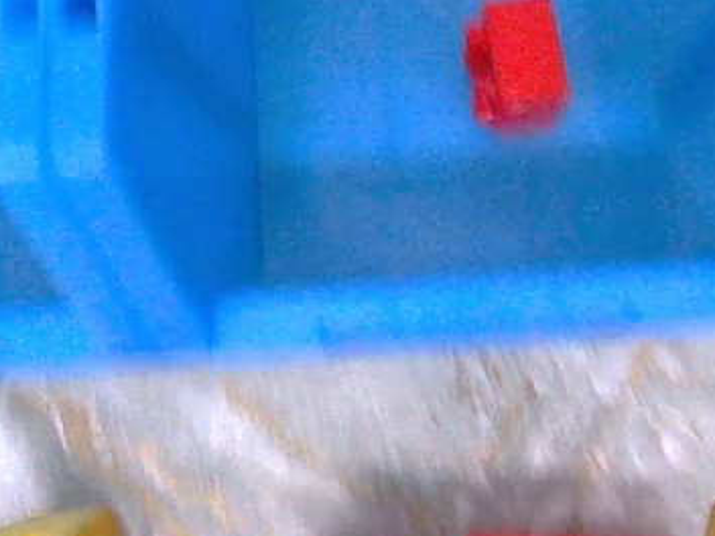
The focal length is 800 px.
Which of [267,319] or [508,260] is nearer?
[267,319]

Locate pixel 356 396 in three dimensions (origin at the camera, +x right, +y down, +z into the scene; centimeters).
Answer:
(0.0, 3.9, 24.4)

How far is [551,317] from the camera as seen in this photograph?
185mm

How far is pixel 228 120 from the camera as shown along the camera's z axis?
0.725ft

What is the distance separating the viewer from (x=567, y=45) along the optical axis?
24.4 centimetres

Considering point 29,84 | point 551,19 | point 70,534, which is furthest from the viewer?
point 551,19

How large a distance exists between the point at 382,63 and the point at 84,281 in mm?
124

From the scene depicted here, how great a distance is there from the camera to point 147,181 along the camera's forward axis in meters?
0.16

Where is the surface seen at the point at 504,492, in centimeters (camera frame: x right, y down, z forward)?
(4.4, 6.7, 23.6)

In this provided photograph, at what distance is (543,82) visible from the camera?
0.696 ft

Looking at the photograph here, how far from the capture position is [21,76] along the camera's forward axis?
143 millimetres

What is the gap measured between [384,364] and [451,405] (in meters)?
0.02

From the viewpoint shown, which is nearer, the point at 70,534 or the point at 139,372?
the point at 70,534

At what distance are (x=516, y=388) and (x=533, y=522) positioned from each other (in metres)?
0.04

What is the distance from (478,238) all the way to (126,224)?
0.12m

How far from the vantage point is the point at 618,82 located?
9.46 inches

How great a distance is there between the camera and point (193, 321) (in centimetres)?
18.4

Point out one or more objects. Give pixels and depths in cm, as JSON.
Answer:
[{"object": "blue bin", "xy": [527, 305], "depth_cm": 18.6}]
